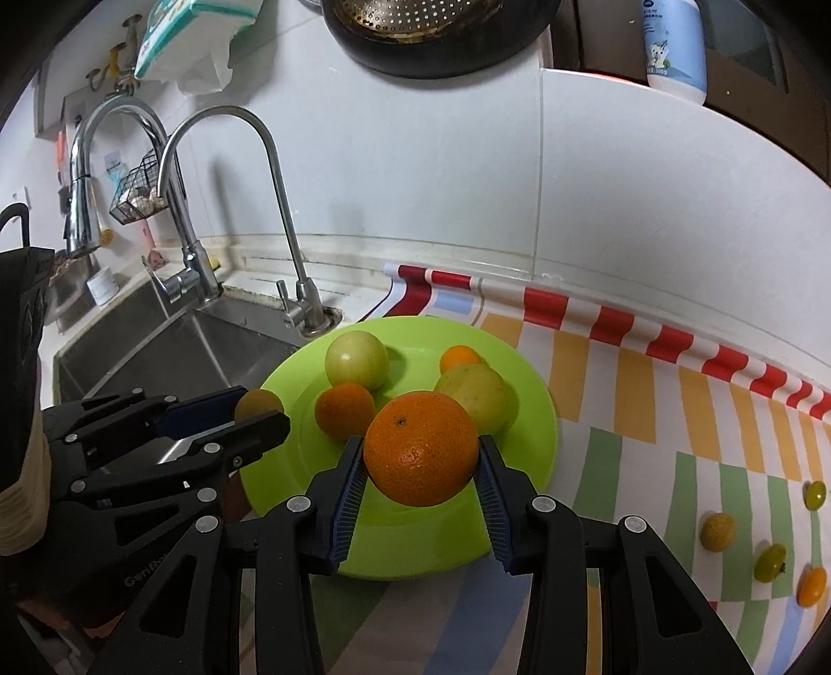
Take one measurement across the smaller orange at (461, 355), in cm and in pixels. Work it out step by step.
Actual size ≈ 2.8 cm
Opposite edges: (439, 362), (476, 352)
Size in pixels = √((476 - 439)² + (362 - 352)²) = 38 px
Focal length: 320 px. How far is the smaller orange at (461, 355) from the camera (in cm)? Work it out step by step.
Depth = focal length × actual size / size in pixels = 320 × 2.8 / 38 = 23.6 cm
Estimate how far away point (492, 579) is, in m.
0.140
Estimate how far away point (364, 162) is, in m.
0.300
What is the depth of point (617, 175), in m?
0.199
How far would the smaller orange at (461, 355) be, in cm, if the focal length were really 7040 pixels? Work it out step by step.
Depth = focal length × actual size / size in pixels = 7040 × 2.8 / 38 = 518.7 cm
